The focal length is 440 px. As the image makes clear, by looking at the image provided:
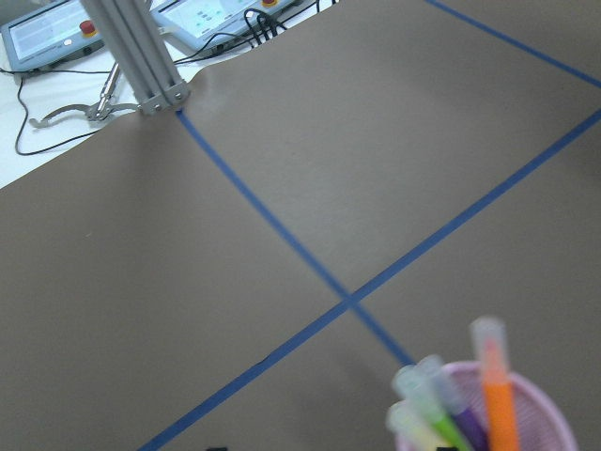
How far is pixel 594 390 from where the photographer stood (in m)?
0.329

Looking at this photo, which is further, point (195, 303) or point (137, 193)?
point (137, 193)

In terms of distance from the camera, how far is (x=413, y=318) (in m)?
0.380

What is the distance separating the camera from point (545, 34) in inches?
21.27

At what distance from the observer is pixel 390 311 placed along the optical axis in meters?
0.386

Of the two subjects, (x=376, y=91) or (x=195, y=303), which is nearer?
(x=195, y=303)

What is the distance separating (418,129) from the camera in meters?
0.491

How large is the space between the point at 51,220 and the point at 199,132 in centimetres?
20.1

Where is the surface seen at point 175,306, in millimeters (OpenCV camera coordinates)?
(-121, 77, 422)

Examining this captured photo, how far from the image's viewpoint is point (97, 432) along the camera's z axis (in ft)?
1.215

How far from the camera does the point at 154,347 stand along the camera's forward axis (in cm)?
40.3

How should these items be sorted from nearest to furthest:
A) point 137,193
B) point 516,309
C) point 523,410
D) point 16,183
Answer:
1. point 523,410
2. point 516,309
3. point 137,193
4. point 16,183

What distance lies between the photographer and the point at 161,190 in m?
0.502

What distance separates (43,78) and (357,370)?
83.2 cm

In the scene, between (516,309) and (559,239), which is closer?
(516,309)

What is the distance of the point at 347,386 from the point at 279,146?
280mm

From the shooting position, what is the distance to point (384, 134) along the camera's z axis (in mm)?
495

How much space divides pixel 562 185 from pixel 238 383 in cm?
35.9

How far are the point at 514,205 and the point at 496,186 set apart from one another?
0.027 metres

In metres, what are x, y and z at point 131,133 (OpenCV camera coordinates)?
(-0.217, -0.120, 0.560)

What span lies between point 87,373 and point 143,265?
4.45 inches

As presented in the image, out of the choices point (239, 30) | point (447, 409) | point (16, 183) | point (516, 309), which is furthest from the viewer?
point (239, 30)

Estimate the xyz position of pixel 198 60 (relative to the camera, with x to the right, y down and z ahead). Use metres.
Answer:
(-0.185, -0.303, 0.790)
